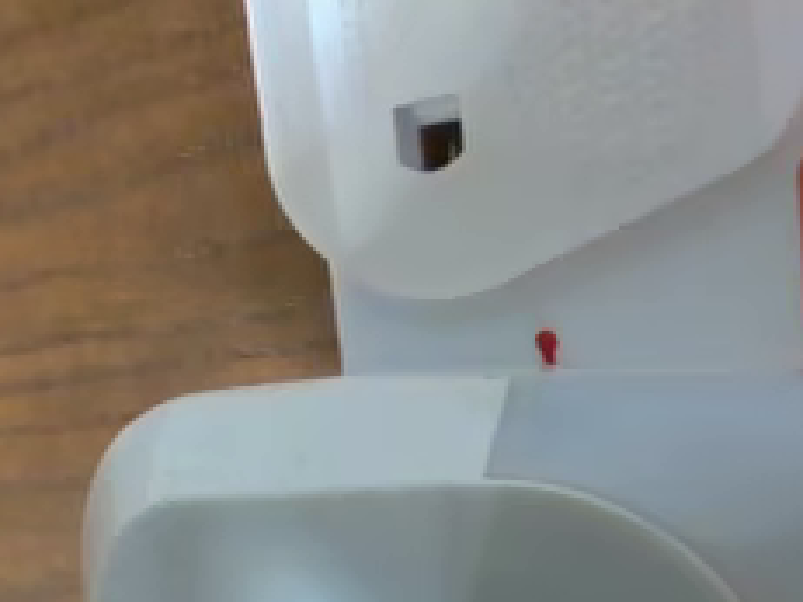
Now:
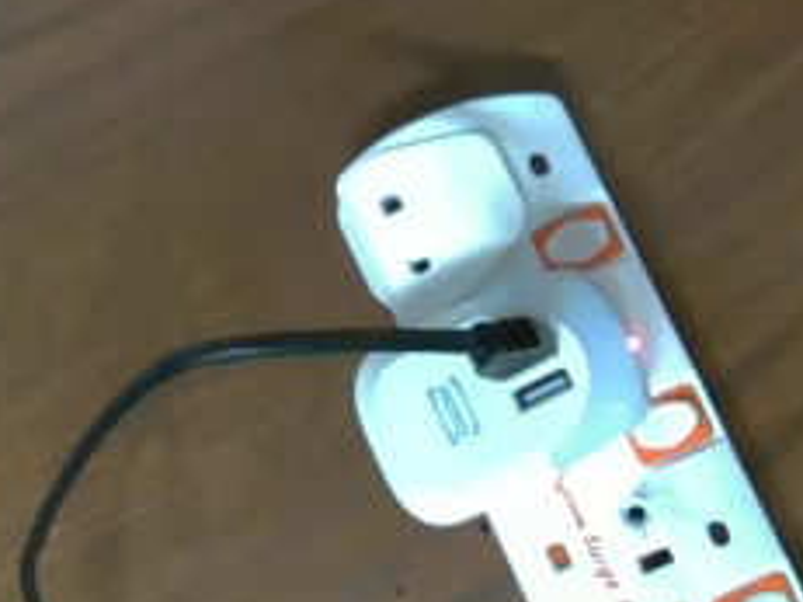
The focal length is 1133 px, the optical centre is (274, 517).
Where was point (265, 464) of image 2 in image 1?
[42, 437]
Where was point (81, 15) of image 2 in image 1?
out of view
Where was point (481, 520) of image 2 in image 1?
out of view
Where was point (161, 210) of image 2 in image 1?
out of view
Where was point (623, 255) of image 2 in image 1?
out of view
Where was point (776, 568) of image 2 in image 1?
out of view
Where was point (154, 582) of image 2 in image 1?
out of view
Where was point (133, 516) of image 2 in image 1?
out of view
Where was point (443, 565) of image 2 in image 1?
out of view
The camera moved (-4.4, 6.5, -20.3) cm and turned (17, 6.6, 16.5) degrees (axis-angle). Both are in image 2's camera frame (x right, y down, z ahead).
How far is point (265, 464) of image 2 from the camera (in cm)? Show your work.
Match in image 1: (42, 437)
Lens distortion: small
Without the rotation = (42, 437) rotated by (-17, -6.6, -16.5) degrees = (-71, 871)
Disparity in y = 871 - 464 = 407 px
Pixels from centre = 871 - 517 = 354 px
Depth = (focal length × move down - pixels from centre × move ahead) / disparity = (1133 × 6.5 - 354 × (-20.3)) / 407 = (7364.5 - (-7186.2)) / 407 = 14550.7 / 407 = 35.8 cm
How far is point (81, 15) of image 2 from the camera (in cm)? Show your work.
Match in image 1: out of view, so can't triangulate
Estimated depth ≈ 37.0 cm
